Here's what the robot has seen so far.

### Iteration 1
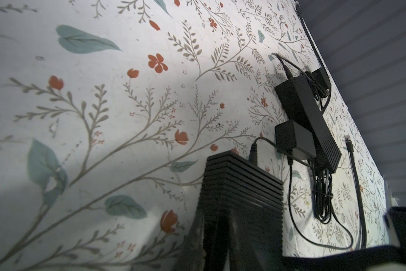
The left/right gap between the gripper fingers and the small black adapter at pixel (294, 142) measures 9.2 centimeters to the right.

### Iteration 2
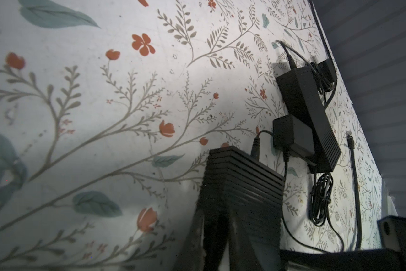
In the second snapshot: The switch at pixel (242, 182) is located 2.9 centimeters from the end effector's fingertips.
